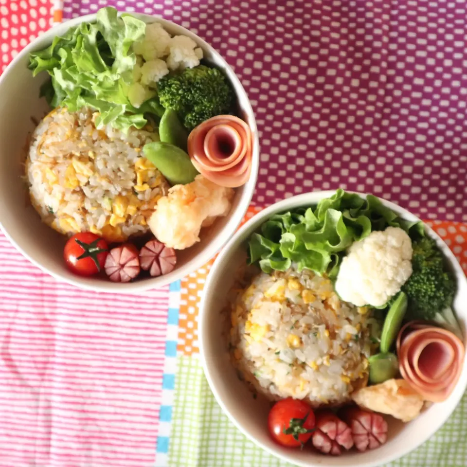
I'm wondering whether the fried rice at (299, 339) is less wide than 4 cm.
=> Nope
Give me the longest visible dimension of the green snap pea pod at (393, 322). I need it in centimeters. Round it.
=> Approx. 3 cm
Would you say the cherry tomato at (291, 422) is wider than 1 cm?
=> Yep
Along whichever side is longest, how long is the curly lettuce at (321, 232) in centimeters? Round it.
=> Approx. 9 cm
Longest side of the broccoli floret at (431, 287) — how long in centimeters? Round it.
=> Approx. 6 cm
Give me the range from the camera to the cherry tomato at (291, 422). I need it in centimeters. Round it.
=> Approx. 41 cm
